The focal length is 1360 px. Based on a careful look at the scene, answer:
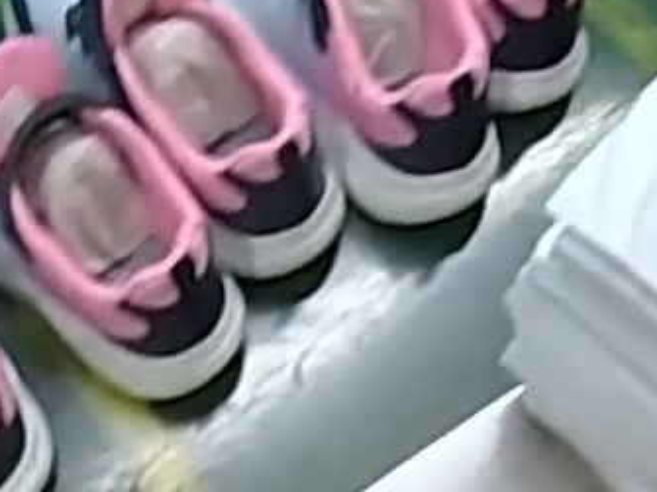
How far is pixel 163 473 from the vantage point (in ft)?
2.086

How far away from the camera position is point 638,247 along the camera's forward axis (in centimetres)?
51.4

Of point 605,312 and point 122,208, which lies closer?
point 605,312

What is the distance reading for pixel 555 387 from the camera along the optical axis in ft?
1.894

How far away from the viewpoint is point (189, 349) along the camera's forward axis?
2.053 feet

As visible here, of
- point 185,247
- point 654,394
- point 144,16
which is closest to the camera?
point 654,394

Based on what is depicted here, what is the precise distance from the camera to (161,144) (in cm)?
62.3

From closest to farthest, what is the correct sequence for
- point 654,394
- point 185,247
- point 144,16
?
point 654,394
point 185,247
point 144,16

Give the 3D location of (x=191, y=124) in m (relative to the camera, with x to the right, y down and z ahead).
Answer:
(-0.067, -0.059, 0.667)

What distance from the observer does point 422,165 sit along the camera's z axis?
667 mm

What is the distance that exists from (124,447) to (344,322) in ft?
0.416

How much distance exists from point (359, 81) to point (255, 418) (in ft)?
0.553

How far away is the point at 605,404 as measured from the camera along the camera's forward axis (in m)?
0.558

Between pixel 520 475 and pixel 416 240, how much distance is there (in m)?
0.145

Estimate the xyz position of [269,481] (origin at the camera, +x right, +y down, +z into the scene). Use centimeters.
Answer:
(-2.8, 11.1, 63.6)

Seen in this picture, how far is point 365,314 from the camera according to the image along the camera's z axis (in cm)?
68.3

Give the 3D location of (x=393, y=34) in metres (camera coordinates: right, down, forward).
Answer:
(0.031, -0.103, 0.678)

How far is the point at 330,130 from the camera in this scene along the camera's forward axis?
688 millimetres

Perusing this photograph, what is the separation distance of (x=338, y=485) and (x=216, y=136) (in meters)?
0.184

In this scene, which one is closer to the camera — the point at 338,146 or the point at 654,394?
the point at 654,394

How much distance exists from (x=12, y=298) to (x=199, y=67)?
0.147 meters

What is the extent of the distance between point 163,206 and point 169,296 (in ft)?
0.198

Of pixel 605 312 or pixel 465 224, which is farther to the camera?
pixel 465 224
